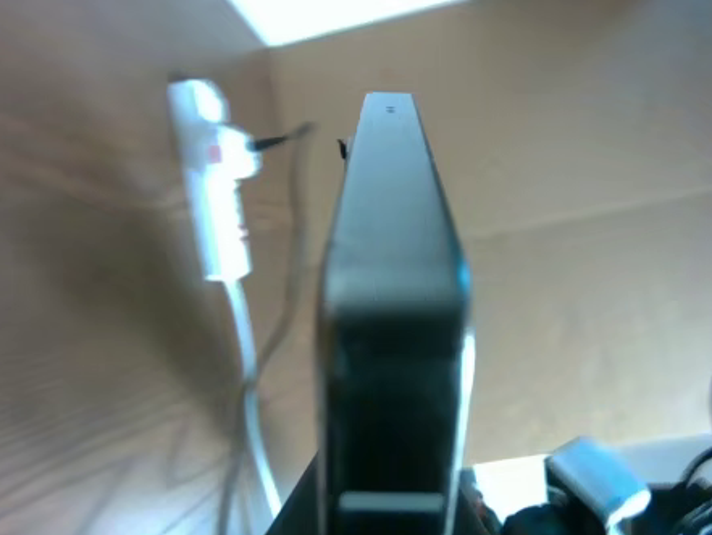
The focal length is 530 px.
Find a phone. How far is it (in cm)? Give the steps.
Position in the image: (393, 298)
Edges: (318, 330), (464, 336)
Span in pixels = sqrt((464 - 318)**2 + (336 - 330)**2) = 146 px
Actual span ~ 1.4 cm
Depth = focal length * actual span / span in pixels = 530 * 1.4 / 146 = 5.1 cm
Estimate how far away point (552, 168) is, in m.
0.919
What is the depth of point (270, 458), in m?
0.633
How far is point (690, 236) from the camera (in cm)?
89.6
